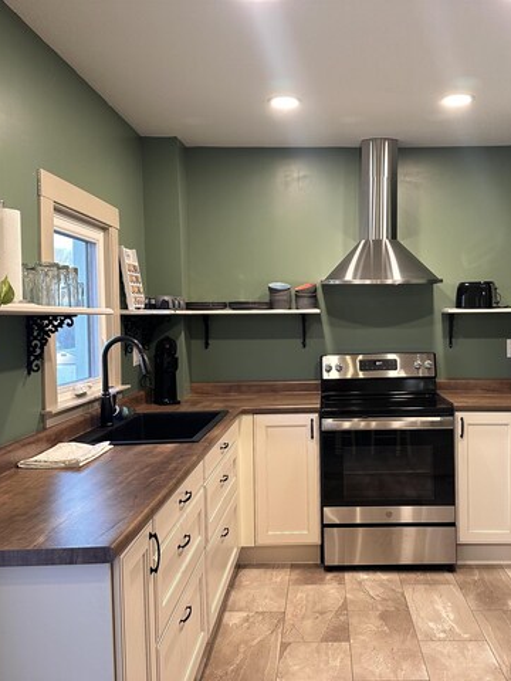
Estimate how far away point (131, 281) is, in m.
3.08
